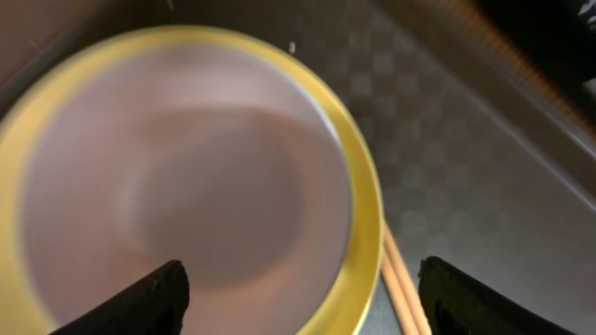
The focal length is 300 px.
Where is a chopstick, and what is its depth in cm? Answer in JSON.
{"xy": [396, 274], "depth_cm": 15.0}
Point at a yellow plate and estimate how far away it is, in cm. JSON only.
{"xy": [338, 317], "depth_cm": 13.7}
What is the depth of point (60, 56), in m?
0.163
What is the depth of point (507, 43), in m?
0.165
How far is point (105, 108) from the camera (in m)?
0.151
